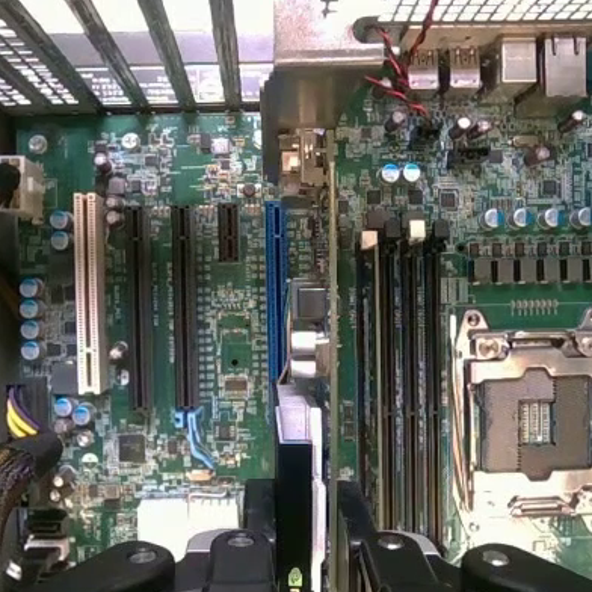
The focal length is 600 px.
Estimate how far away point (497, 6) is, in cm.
21.6
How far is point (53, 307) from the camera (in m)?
0.263
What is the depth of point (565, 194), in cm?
26.5
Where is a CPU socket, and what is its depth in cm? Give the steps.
Position in the image: (536, 391)
Endpoints: (536, 330), (538, 516)
Size in the image = sqrt((538 - 536)^2 + (516 - 330)^2) = 186 px
Real size ≈ 8.3 cm
Distance from the camera = focal length * real size / size in the image = 600 * 8.3 / 186 = 26.8 cm
